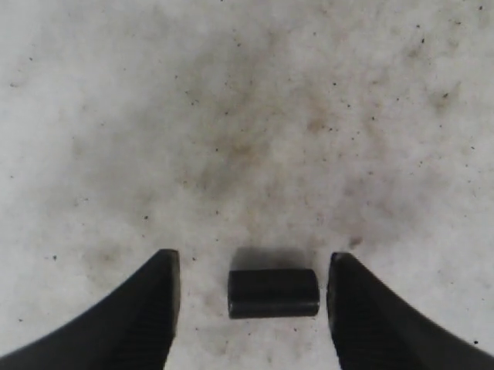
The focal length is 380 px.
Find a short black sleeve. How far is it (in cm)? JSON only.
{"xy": [273, 293], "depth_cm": 14.3}
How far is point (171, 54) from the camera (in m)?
0.145
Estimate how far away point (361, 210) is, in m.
0.159
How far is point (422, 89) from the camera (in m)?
0.155
